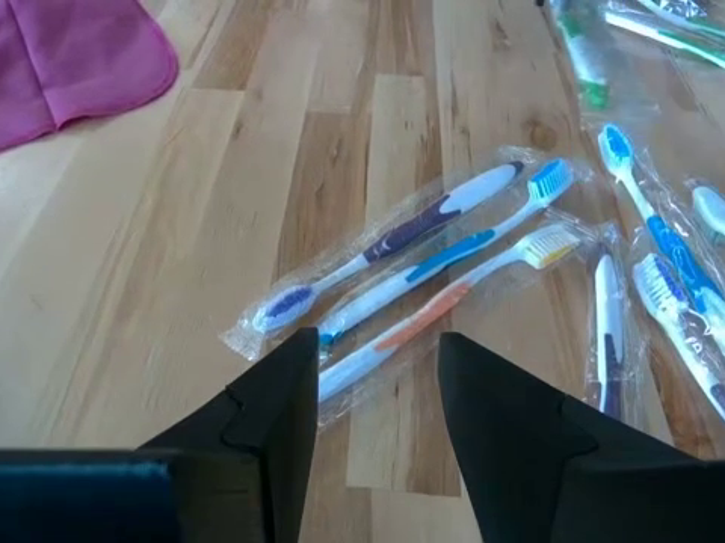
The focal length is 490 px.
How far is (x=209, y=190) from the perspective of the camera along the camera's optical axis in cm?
27.4

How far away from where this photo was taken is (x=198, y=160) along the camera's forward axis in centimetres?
28.9

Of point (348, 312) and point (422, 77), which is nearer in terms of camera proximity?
point (348, 312)

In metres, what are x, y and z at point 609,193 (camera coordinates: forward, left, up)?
(0.287, -0.141, 0.045)

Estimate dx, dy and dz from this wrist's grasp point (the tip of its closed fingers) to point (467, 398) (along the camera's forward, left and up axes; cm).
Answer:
(-2.1, -1.5, -0.3)

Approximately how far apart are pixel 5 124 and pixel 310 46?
0.707 ft

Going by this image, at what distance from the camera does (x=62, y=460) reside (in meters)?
0.034

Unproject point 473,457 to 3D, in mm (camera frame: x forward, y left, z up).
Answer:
(87, -19, -33)

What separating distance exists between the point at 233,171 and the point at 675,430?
252 mm

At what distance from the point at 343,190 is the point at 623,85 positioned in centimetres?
22.5

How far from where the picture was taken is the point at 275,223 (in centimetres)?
26.2

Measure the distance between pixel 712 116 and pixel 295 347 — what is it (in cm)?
36.4

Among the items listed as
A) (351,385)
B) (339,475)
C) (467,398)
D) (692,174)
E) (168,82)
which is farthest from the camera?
(168,82)

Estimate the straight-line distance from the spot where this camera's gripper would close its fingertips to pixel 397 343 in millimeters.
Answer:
108

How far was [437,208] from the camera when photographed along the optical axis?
0.269 metres

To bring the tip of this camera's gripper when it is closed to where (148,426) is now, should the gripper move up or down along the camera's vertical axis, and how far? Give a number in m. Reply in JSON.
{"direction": "down", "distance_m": 0.043}

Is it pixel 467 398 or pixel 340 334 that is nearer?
pixel 467 398

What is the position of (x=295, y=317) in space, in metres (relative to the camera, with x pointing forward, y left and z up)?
(0.224, 0.031, -0.021)

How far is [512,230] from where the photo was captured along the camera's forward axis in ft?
0.866

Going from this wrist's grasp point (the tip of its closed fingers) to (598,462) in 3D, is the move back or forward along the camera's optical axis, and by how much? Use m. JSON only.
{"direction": "back", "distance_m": 0.053}

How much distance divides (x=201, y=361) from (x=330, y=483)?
7.7 centimetres

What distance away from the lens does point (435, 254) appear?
25.0cm

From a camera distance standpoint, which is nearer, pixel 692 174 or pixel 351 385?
pixel 351 385

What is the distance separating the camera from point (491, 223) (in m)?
0.266

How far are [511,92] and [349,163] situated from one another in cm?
13.5

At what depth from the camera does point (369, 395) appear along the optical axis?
0.677ft

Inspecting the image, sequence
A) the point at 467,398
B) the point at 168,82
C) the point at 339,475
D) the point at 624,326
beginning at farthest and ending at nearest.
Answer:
the point at 168,82 → the point at 624,326 → the point at 339,475 → the point at 467,398
